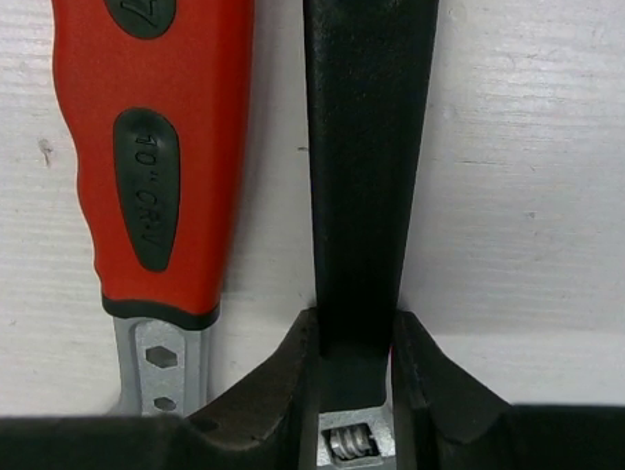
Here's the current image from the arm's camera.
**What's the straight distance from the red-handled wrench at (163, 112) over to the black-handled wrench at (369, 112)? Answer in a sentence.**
As the crow flies, the red-handled wrench at (163, 112) to the black-handled wrench at (369, 112) is 3.8 cm.

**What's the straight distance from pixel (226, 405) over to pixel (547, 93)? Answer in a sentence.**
As the crow flies, pixel (226, 405) to pixel (547, 93) is 8.4 cm.

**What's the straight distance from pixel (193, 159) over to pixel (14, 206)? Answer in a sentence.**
As the crow flies, pixel (193, 159) to pixel (14, 206) is 5.8 cm.

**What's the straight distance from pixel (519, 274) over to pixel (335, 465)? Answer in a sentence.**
As the crow flies, pixel (519, 274) to pixel (335, 465) is 8.8 cm.

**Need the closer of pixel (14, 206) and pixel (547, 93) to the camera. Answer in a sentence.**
Comparing how far pixel (14, 206) and pixel (547, 93) are from the camera, the nearer is pixel (547, 93).

